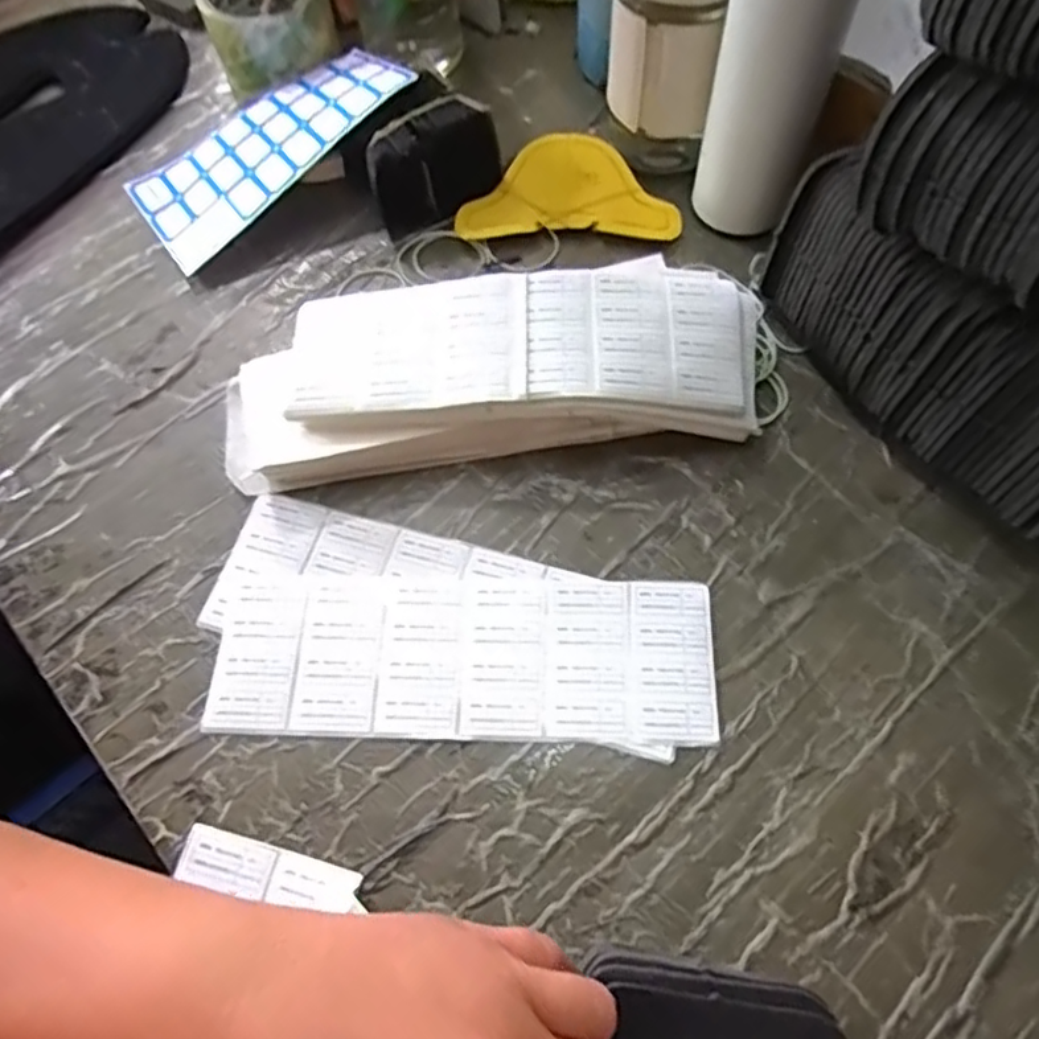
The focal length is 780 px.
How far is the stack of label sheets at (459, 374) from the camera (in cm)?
45.2
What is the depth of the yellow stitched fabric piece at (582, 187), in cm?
53.6
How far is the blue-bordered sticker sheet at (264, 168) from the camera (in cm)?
54.7
